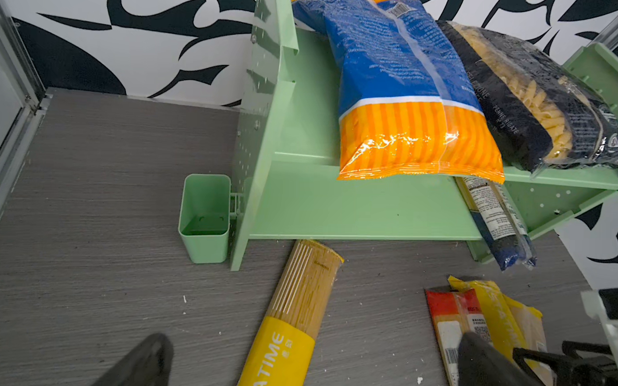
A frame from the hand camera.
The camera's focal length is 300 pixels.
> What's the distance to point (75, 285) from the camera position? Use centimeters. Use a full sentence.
The z-distance from the camera to point (75, 285) is 40.1 cm.
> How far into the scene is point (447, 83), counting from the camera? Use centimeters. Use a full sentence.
The estimated depth of point (447, 83) from the camera is 27.8 cm.
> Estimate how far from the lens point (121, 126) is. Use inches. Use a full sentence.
The depth of point (121, 126) is 21.4 in.
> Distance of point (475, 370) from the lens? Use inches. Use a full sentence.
In this image, the depth of point (475, 370) is roughly 3.4 in.
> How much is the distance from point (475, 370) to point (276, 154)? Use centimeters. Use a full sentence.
As the crow flies, point (475, 370) to point (276, 154) is 19.8 cm.
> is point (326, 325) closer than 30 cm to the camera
no
